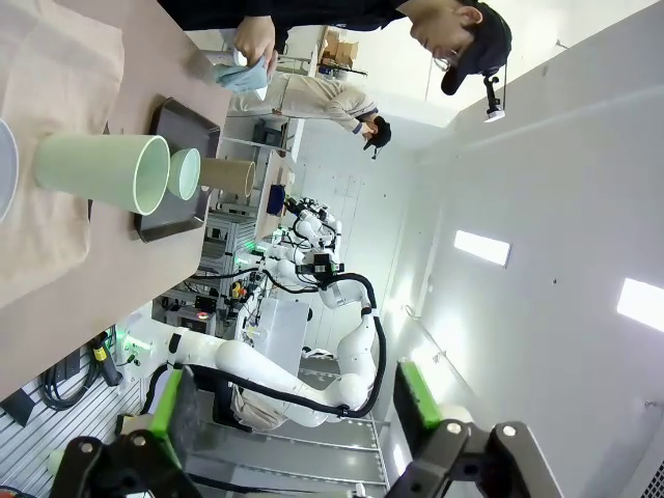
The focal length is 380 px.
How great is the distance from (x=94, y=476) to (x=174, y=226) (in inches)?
33.00

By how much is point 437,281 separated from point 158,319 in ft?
8.60

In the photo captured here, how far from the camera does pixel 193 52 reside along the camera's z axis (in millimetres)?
730

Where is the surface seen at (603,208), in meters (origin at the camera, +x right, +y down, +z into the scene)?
(1.337, -0.233, 1.447)

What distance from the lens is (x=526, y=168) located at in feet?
7.34

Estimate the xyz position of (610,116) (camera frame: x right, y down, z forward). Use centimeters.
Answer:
(141.3, -69.0, 138.2)

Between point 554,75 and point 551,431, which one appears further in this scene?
point 554,75

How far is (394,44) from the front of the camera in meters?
3.86

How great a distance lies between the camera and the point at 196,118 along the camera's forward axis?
82.4cm

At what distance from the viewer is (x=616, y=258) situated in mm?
1326

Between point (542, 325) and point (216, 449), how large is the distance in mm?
3082

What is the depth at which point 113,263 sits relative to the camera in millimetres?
612

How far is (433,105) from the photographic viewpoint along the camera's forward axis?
363.1 centimetres

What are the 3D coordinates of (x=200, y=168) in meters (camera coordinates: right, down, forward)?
(-0.297, -0.212, 0.860)

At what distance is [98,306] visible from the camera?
57.6 cm

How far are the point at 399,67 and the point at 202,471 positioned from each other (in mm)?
4707

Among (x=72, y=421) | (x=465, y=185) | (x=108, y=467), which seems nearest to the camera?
(x=108, y=467)

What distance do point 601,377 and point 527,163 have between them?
1.49 m

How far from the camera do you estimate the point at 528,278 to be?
2.07 metres

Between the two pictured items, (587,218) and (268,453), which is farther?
(268,453)

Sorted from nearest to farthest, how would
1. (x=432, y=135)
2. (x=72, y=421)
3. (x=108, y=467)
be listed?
(x=108, y=467)
(x=72, y=421)
(x=432, y=135)

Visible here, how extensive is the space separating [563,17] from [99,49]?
3.59 m

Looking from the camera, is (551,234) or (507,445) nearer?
(507,445)
